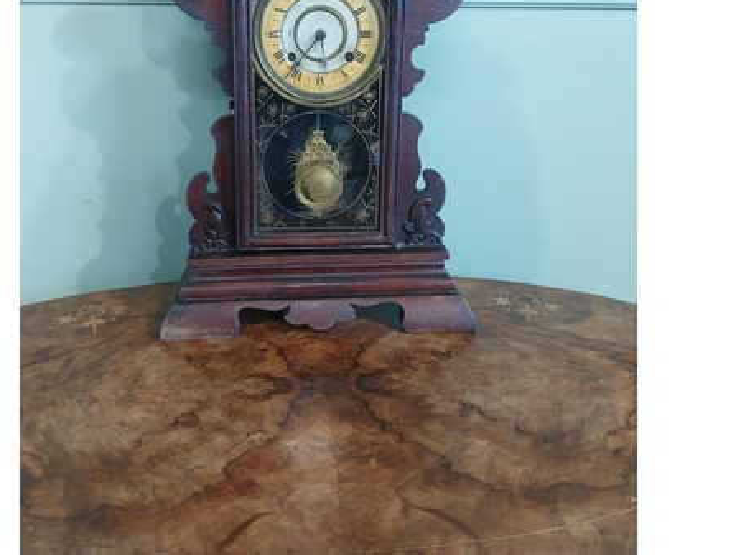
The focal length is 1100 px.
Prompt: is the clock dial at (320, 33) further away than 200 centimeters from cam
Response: No

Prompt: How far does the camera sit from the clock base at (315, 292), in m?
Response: 1.150 meters

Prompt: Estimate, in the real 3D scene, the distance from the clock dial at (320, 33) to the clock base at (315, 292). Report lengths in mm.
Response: 270 millimeters

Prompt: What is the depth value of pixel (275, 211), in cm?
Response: 115.5 centimeters

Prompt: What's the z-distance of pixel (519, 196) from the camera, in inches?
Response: 56.6 inches

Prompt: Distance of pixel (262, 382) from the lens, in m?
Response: 1.030 meters

